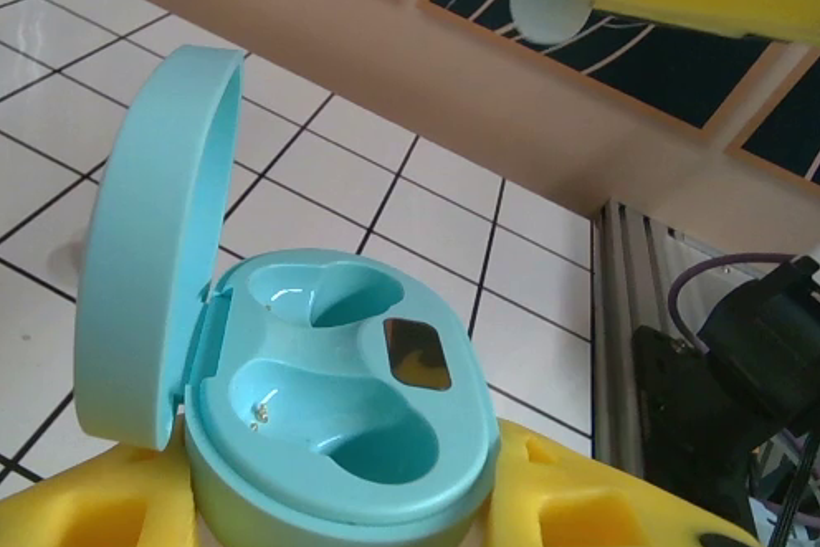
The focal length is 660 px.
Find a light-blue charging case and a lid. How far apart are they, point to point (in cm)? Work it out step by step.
Light-blue charging case: at (321, 371), depth ~ 8.2 cm
Lid: at (152, 237), depth ~ 6.8 cm
Gap across the image ~ 2.4 cm
Depth gap = 8.2 - 6.8 = 1.4 cm
Straight-line distance = sqrt(gap across the image**2 + depth gap**2) = sqrt(2.4**2 + 1.4**2) = 2.8 cm
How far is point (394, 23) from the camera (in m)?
0.704
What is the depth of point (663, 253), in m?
0.675
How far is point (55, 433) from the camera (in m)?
0.324
